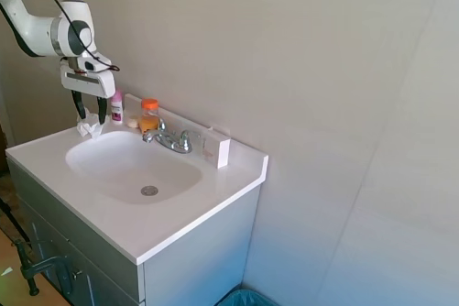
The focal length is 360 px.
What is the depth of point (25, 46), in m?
0.932
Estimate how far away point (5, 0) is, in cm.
79.3
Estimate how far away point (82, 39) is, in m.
0.939
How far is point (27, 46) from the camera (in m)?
0.932
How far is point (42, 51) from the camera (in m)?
0.940
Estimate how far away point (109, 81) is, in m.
1.050
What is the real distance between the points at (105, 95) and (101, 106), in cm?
5.9
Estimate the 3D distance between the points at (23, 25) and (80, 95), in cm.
28.7
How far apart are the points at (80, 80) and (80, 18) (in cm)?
18.8
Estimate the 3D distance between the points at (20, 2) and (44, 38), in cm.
9.2
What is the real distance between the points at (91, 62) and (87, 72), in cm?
3.6
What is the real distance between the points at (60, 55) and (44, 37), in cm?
5.6
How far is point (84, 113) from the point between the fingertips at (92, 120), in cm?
4.3
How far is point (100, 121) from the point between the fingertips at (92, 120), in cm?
5.0
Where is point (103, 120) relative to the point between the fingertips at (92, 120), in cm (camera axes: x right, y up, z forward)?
4.2, -0.5, -2.7
